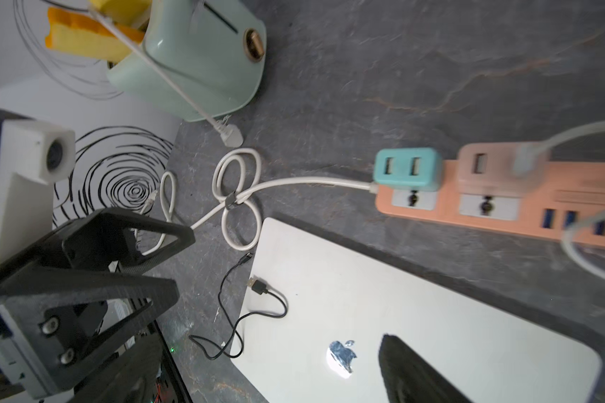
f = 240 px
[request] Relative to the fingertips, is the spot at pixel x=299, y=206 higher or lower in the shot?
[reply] higher
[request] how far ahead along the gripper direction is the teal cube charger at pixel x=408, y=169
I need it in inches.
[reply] 4.3 in
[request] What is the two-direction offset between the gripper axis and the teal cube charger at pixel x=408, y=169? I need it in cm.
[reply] right: 10.0 cm, up: 3.6 cm
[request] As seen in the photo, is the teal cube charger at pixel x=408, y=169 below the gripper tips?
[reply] no
